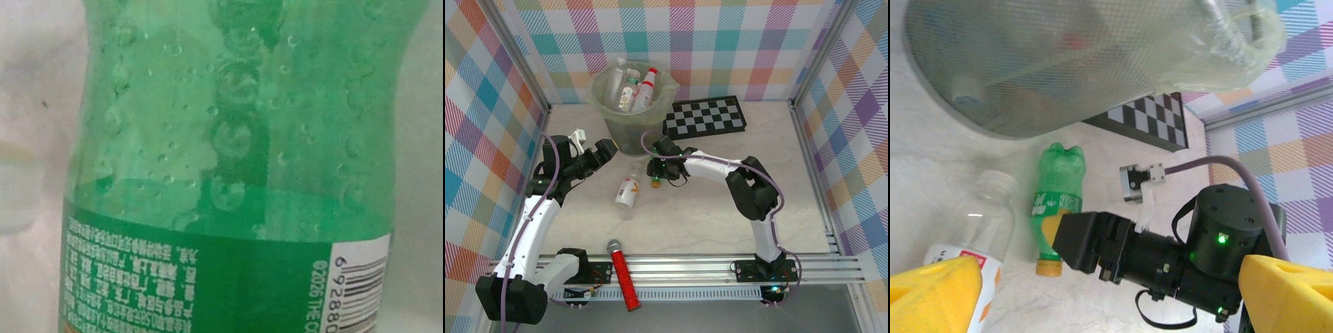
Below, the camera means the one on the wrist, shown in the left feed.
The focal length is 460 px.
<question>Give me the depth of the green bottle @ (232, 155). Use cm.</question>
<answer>6.7cm</answer>
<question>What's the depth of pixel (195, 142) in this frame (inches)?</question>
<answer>2.7in</answer>
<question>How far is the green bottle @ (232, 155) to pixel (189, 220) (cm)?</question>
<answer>1.1cm</answer>
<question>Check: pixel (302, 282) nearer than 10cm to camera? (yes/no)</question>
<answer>Yes</answer>
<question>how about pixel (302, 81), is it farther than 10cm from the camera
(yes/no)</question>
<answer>No</answer>
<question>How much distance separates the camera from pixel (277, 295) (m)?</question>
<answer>0.065m</answer>
